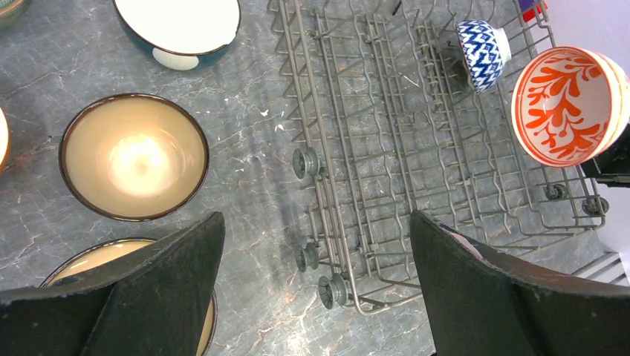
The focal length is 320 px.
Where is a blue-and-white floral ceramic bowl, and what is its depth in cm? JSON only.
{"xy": [182, 31], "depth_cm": 30.2}
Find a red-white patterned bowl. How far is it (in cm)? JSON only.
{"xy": [567, 100], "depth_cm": 33.0}
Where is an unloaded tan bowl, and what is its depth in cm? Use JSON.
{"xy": [134, 144], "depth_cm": 31.0}
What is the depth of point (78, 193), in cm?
24.8
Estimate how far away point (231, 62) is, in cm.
38.1
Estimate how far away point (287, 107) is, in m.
0.401
